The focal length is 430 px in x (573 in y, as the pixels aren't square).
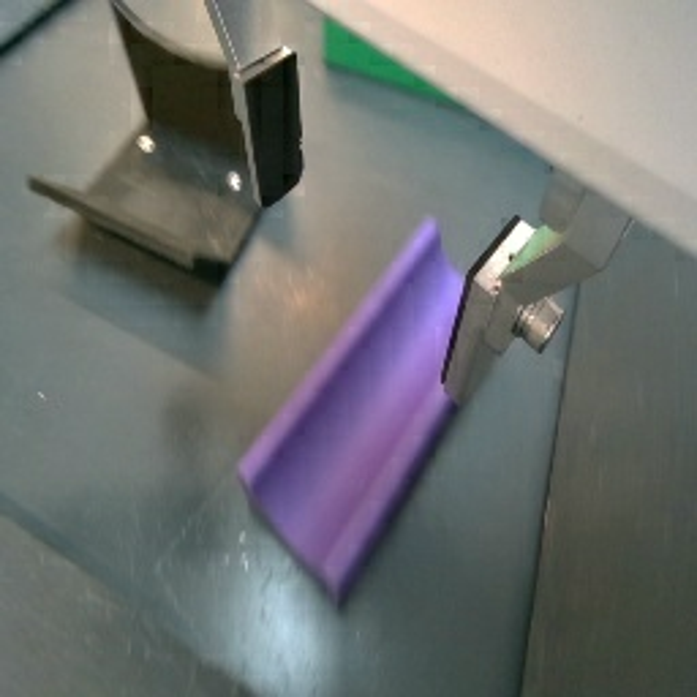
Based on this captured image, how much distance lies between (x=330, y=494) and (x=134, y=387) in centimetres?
12.4

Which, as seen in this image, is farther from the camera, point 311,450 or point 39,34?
point 39,34

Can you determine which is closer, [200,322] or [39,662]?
[39,662]

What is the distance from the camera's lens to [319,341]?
25.2 cm

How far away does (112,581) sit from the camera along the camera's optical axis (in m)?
0.196

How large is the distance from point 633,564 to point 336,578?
116mm

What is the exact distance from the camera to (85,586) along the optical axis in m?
0.182

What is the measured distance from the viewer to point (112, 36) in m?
0.391

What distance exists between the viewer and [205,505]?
21.1 cm

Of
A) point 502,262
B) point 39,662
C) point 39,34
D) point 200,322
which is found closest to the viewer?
point 502,262

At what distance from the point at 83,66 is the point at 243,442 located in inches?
12.54

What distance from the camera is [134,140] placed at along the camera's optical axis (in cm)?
31.8

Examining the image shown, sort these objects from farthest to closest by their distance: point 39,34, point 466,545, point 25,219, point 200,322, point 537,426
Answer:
point 39,34, point 25,219, point 200,322, point 537,426, point 466,545

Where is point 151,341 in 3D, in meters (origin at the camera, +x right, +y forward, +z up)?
(-0.112, 0.251, 0.003)

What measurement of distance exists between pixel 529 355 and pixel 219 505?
0.602 ft

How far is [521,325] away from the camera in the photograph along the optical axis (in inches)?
4.37

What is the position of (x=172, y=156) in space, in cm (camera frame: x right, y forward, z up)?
(-12.3, 31.0, 10.5)

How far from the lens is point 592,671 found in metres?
0.157

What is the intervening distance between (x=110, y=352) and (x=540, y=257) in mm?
236

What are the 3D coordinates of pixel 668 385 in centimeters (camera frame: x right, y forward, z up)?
(14.7, 18.9, -1.2)

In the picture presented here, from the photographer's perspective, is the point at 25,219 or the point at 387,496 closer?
the point at 387,496

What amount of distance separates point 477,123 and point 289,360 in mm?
219

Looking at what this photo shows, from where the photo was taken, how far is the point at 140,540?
20.4 cm
